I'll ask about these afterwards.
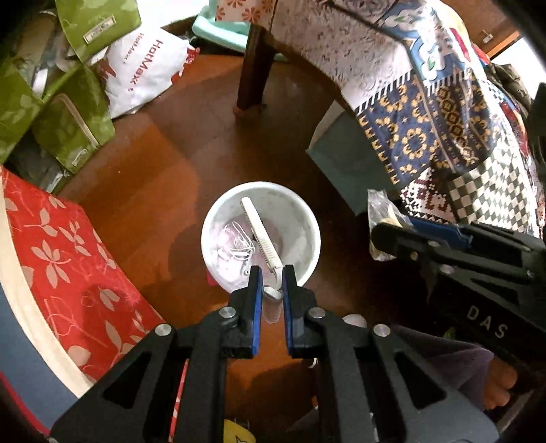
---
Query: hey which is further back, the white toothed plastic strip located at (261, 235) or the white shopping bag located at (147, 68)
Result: the white shopping bag
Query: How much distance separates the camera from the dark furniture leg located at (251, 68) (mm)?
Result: about 389 mm
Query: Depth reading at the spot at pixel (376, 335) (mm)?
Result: about 62 mm
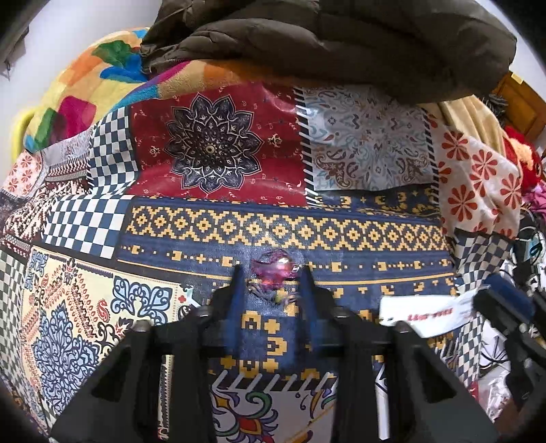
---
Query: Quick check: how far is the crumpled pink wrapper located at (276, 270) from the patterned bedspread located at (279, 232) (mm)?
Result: about 28 mm
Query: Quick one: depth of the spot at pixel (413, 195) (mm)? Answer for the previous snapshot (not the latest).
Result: about 242 mm
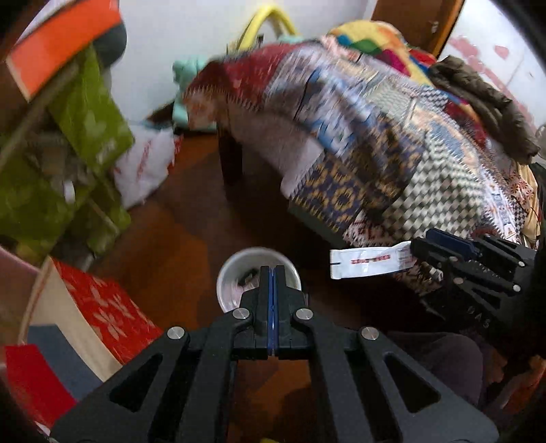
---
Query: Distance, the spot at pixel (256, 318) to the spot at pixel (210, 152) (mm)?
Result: about 849 mm
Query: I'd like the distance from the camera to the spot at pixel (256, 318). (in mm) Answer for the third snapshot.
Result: about 81 mm
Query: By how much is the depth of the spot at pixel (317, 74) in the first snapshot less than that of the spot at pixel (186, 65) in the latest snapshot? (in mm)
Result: 341 mm
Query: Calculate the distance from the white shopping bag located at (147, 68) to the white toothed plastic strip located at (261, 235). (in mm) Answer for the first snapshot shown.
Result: about 607 mm
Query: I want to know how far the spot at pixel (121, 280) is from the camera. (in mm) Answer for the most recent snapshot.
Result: about 561 mm
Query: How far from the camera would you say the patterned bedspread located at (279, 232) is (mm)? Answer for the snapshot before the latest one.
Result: about 143 mm
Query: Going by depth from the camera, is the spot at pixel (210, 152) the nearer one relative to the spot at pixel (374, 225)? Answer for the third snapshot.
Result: no
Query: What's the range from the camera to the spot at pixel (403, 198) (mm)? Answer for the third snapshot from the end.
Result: about 245 mm
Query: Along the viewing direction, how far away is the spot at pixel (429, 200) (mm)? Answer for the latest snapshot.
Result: about 299 mm
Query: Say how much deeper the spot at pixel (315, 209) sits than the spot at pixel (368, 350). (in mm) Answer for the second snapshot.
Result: about 102 mm
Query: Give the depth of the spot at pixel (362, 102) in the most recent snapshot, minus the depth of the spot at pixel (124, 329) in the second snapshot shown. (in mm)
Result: 196 mm
